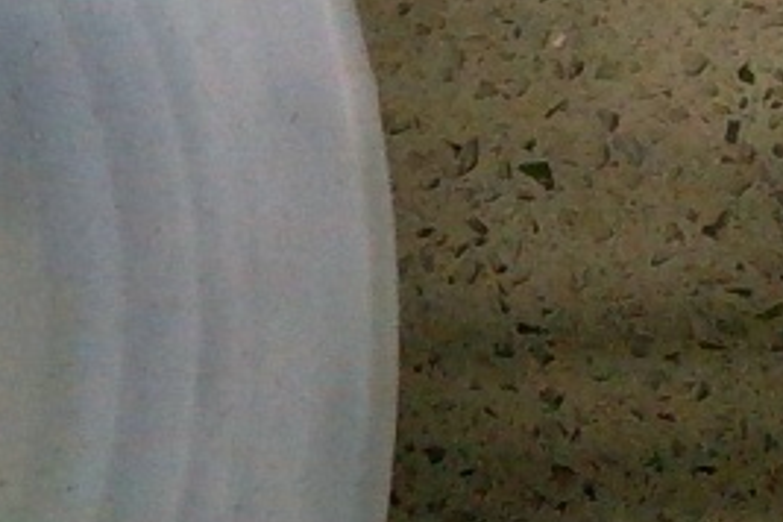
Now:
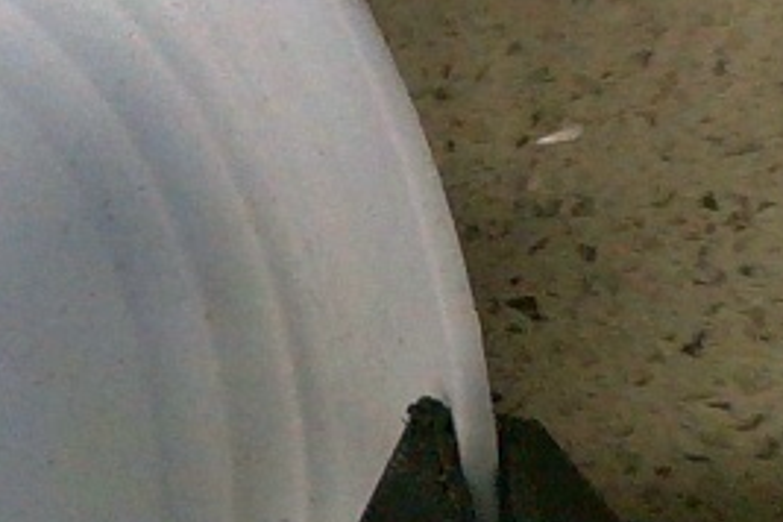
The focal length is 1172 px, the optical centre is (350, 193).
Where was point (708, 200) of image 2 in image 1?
[744, 72]
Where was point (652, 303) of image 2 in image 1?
[675, 178]
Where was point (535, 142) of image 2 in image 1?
out of view
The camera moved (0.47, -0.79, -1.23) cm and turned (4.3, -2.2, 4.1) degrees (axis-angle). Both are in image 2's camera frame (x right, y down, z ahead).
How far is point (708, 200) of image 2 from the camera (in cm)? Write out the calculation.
Same point in image 1: (744, 72)
Lens distortion: small
Corrected for the turn = (744, 72) rotated by (-4.3, 2.2, -4.1) degrees = (786, 130)
Parallax in x = 786 − 708 = 78 px
Pixels from centre = 786 − 350 = 436 px
Depth = (focal length × move right − pixels from centre × move ahead) ÷ parallax = (1172 × 0.47 − 436 × (-1.23)) ÷ 78 = (550.84 − (-536.28)) ÷ 78 = 1087.12 ÷ 78 = 13.9 cm
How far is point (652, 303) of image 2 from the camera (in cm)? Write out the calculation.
Same point in image 1: (675, 178)
Lens distortion: small
Corrected for the turn = (675, 178) rotated by (-4.3, 2.2, -4.1) degrees = (726, 241)
Parallax in x = 726 − 652 = 74 px
Pixels from centre = 726 − 350 = 376 px
Depth = (focal length × move right − pixels from centre × move ahead) ÷ parallax = (1172 × 0.47 − 376 × (-1.23)) ÷ 74 = (550.84 − (-462.48)) ÷ 74 = 1013.32 ÷ 74 = 13.7 cm
